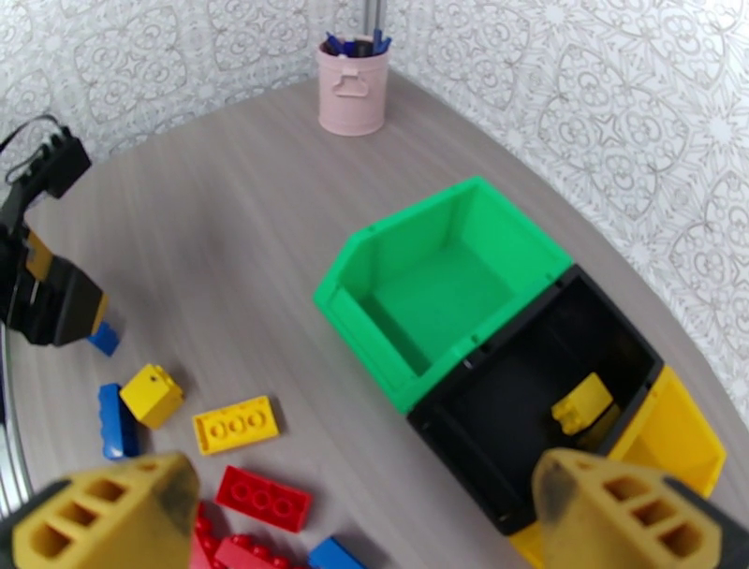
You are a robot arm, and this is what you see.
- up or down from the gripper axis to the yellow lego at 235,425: down
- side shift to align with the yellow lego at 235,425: left 108 millimetres
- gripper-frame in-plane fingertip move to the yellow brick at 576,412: right 162 millimetres and down 127 millimetres
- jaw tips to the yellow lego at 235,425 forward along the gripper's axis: 140 millimetres
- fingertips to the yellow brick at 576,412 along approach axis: 137 millimetres
